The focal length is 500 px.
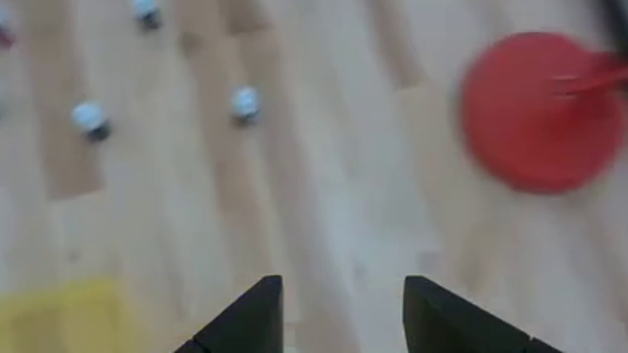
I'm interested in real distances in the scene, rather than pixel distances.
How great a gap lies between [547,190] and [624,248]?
0.09m

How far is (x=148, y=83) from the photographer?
0.44 metres

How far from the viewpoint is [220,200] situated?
16.33 inches

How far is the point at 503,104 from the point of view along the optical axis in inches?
17.24

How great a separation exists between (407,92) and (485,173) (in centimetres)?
10.0

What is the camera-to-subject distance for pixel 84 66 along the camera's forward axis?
1.435 ft

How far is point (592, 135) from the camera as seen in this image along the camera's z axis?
437 mm

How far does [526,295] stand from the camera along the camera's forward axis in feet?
1.37

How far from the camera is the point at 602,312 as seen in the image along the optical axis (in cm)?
42.0

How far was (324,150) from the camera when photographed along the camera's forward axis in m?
0.44

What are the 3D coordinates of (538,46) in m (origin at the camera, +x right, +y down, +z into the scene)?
(0.200, -0.115, 0.457)

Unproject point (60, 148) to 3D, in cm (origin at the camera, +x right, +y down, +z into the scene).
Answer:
(-21.5, -2.3, 41.4)

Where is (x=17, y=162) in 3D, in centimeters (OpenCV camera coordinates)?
(-24.8, -1.2, 40.7)

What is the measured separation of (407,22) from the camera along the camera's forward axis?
482 mm

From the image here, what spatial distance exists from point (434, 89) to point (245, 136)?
17.9 centimetres

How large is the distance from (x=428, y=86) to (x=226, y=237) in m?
0.23

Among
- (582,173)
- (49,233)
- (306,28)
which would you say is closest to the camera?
(49,233)

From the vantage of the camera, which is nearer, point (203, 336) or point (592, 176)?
point (203, 336)

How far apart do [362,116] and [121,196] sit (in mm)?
219

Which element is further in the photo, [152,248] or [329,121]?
[329,121]

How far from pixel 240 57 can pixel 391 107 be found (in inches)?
5.66

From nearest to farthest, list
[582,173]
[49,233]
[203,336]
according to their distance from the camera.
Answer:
[203,336]
[49,233]
[582,173]

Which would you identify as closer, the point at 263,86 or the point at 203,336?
the point at 203,336
